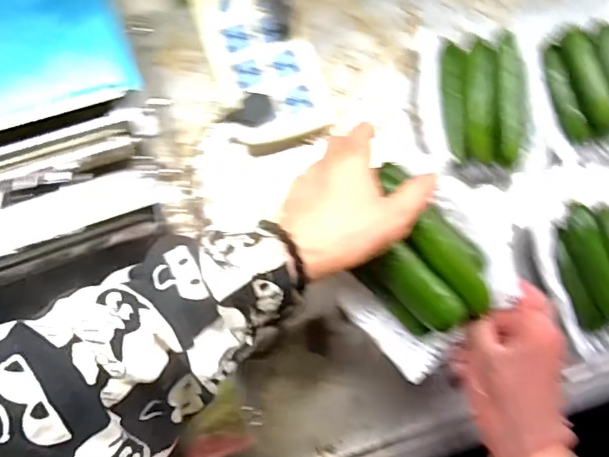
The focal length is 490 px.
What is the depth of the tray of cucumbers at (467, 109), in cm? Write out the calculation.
Edge pixels: (474, 36), (474, 187)
Real size ≈ 16.1 cm
Size in pixels = 187 − 36 = 151 px
Distance = focal length × real size ÷ size in pixels = 490 × 16.1 ÷ 151 = 52.2 cm
